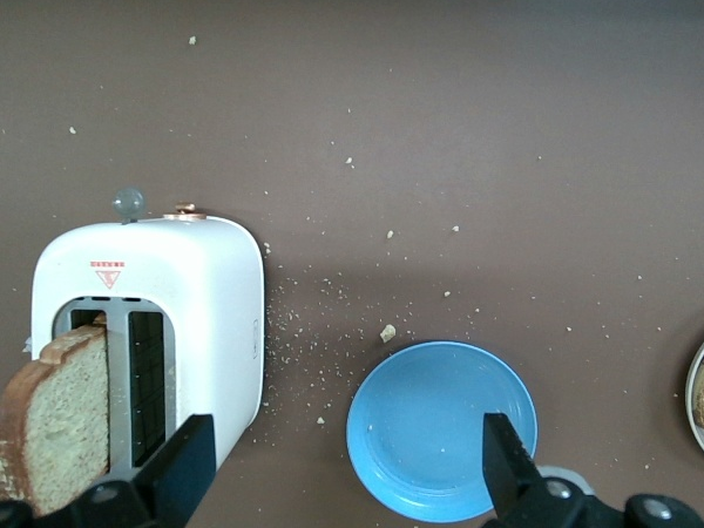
In photo terms, if a rope tied to the toaster is pulled leftwards, does the toaster move away from the centre or toward the centre?
A) toward the centre B) away from the centre
B
Reading the photo right to left like a line of Arabic text, do you come to the toaster after or before the photo's centre?
A) after B) before
A
